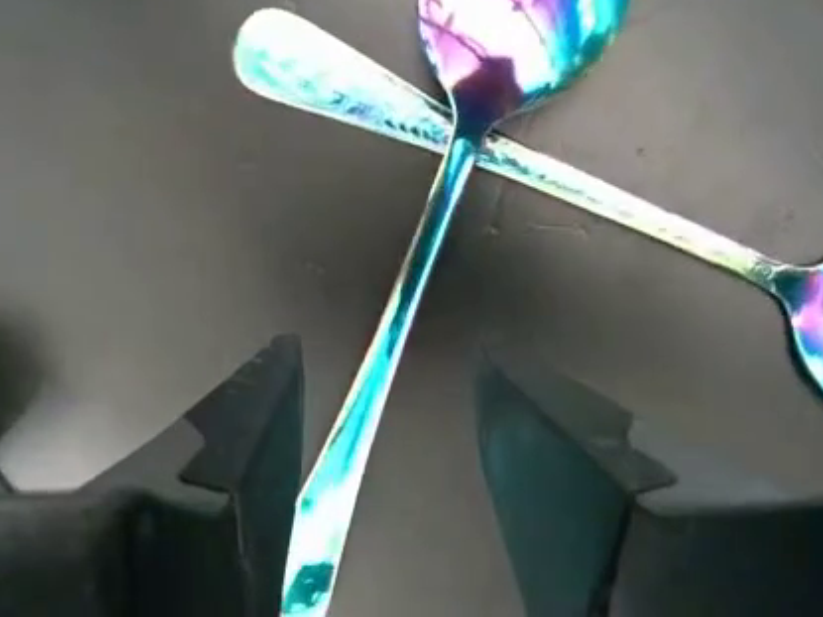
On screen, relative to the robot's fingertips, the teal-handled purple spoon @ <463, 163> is higher.
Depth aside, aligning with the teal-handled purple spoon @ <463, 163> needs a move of 2.1 centimeters to the right and 2.3 centimeters up.
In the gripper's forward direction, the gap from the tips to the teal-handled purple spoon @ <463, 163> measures 5.8 centimeters.
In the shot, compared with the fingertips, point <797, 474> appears lower.
